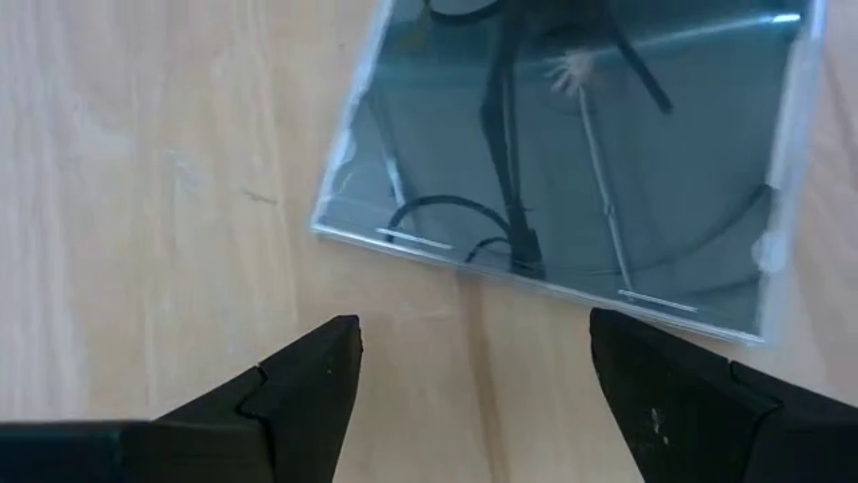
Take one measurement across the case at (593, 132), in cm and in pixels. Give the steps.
Physical size ≈ 14.5 cm
Opposite edges: (353, 83), (800, 175)
Apparent size = sqrt((800 - 353)^2 + (175 - 83)^2) = 456 px
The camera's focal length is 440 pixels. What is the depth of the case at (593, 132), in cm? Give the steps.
Depth = focal length * physical size / apparent size = 440 * 14.5 / 456 = 14.0 cm
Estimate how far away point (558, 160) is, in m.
0.133
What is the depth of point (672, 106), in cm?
13.5
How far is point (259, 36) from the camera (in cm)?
15.2
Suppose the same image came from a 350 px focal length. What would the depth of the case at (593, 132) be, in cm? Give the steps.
Depth = focal length * physical size / apparent size = 350 * 14.5 / 456 = 11.1 cm
